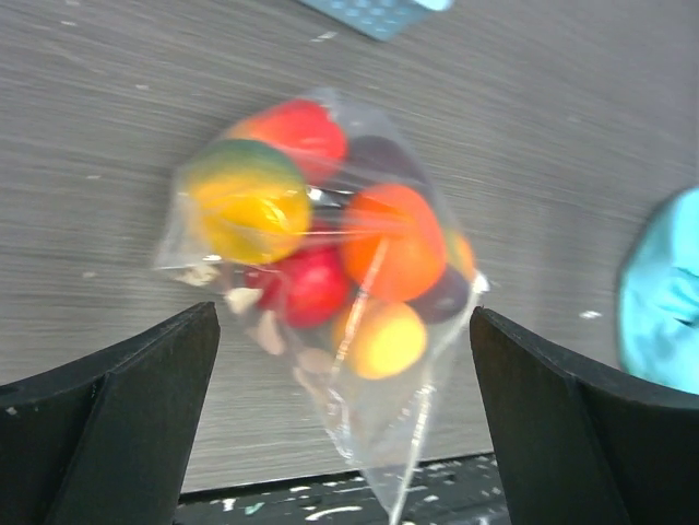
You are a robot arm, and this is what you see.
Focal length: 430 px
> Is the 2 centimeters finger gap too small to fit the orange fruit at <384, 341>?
Yes.
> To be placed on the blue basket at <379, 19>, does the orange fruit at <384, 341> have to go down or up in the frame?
up
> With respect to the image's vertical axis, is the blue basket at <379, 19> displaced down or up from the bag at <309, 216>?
up
